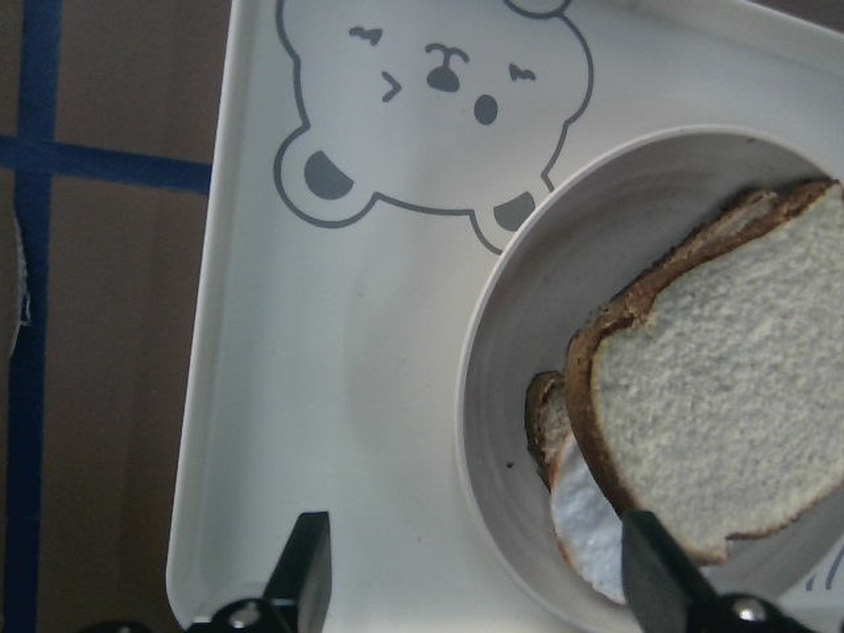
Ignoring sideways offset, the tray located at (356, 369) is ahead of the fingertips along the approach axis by 6.2 centimetres.
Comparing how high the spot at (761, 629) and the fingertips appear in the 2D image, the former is lower.
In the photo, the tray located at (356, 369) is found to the left of the gripper.
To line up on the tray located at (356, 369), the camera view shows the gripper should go up.
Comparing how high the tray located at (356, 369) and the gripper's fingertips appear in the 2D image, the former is higher.
